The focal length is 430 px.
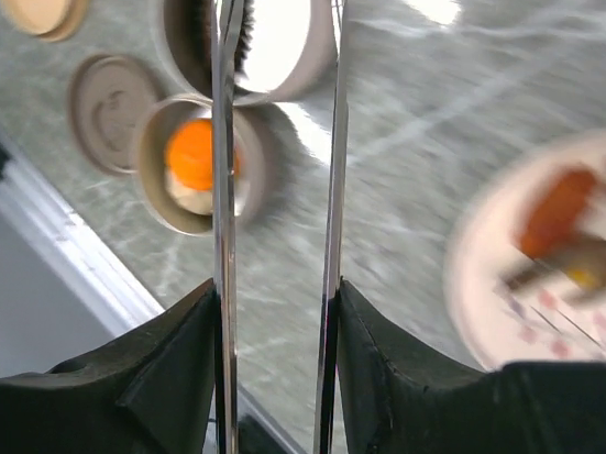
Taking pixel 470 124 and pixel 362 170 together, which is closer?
pixel 470 124

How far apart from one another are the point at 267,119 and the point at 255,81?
32mm

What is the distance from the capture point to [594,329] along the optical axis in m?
0.301

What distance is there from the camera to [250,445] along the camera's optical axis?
0.466 meters

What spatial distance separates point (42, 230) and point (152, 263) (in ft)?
0.548

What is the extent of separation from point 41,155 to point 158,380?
1.634ft

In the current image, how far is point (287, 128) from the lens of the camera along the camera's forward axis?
0.357m

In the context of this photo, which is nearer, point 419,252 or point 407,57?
point 407,57

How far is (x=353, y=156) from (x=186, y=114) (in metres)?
0.146

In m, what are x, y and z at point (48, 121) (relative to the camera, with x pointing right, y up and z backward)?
(-0.276, 0.115, -0.462)

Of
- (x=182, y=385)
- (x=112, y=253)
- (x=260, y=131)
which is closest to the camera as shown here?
(x=182, y=385)

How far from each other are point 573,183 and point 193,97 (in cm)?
26.9

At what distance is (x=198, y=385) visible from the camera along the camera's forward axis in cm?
10.9

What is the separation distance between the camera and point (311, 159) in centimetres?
35.6

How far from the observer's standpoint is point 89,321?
522mm

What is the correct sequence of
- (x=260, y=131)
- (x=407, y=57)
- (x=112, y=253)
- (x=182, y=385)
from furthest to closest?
(x=112, y=253) > (x=260, y=131) > (x=407, y=57) > (x=182, y=385)

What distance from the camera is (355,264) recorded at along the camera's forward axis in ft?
1.201

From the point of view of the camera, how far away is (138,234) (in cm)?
45.5

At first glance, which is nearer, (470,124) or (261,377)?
(470,124)

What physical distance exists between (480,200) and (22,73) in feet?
1.568

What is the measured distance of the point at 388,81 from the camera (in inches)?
12.48

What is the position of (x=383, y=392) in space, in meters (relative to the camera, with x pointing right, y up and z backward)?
(0.012, -0.025, -0.065)

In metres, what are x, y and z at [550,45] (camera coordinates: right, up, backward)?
(0.155, 0.114, -0.274)
